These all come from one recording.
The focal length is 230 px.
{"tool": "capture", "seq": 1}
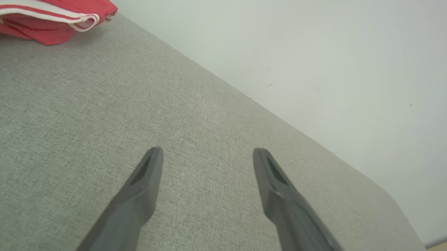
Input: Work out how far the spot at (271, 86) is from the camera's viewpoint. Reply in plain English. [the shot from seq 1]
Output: Seen from the camera, the spot at (271, 86) lies at a depth of 68.0 cm.
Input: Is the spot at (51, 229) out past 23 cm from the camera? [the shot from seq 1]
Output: no
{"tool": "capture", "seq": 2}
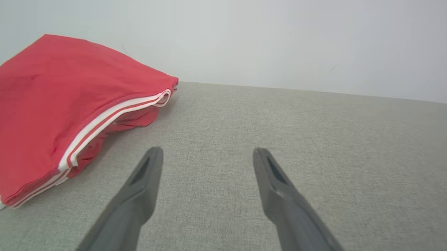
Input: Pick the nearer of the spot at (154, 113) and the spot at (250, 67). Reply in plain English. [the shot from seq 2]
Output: Of the spot at (154, 113) and the spot at (250, 67), the lower depth value goes to the spot at (154, 113).
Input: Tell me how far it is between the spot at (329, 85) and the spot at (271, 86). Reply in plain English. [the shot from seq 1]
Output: The direct distance between the spot at (329, 85) and the spot at (271, 86) works out to 16.4 cm.
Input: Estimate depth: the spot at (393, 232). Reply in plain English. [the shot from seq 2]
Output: Looking through the camera, the spot at (393, 232) is about 20.1 cm away.
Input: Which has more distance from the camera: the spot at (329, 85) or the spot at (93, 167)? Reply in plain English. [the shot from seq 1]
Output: Seen from the camera, of the spot at (93, 167) and the spot at (329, 85) the further one is the spot at (329, 85).
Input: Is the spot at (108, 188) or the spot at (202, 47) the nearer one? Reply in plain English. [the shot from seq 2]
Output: Between the spot at (108, 188) and the spot at (202, 47), the one closer to the camera is the spot at (108, 188).
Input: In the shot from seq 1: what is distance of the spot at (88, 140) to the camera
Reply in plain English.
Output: Along the camera's viewing axis, the spot at (88, 140) is 17.7 cm out.
